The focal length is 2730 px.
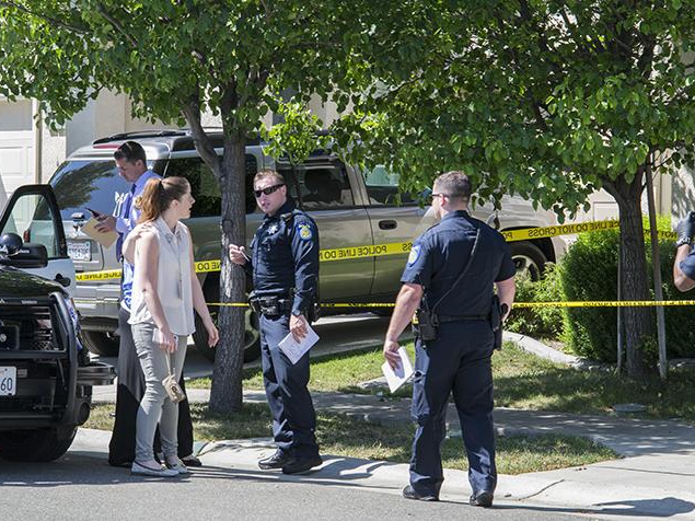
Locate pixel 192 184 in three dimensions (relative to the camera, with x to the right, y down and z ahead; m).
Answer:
(-1.47, -0.72, 25.90)

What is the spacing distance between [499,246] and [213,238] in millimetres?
10828

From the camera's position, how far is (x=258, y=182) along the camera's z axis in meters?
17.3

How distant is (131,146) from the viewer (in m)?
18.6

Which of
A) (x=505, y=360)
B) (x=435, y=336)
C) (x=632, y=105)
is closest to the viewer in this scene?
(x=435, y=336)

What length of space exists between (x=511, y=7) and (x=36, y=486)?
6324 mm

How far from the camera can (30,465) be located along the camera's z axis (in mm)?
17512

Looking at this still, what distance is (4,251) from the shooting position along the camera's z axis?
62.5ft

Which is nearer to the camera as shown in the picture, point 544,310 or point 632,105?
point 632,105

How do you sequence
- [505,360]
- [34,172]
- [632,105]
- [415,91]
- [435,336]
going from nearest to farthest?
1. [435,336]
2. [632,105]
3. [415,91]
4. [505,360]
5. [34,172]

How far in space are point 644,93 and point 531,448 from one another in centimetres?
250

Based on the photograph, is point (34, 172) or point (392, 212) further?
point (34, 172)

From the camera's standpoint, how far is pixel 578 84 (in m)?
19.3

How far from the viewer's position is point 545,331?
91.2 feet

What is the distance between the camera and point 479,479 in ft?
49.3

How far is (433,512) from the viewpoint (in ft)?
48.2

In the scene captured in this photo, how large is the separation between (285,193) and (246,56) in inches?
94.9

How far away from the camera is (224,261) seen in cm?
2128

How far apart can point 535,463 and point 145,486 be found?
8.44 ft

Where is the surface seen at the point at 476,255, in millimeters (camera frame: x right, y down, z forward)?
(708, -27, 14994)

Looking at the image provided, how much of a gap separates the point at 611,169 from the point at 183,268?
133 inches

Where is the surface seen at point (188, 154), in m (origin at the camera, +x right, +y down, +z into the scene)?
(-1.49, -0.99, 25.73)

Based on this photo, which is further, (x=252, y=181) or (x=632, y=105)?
(x=252, y=181)
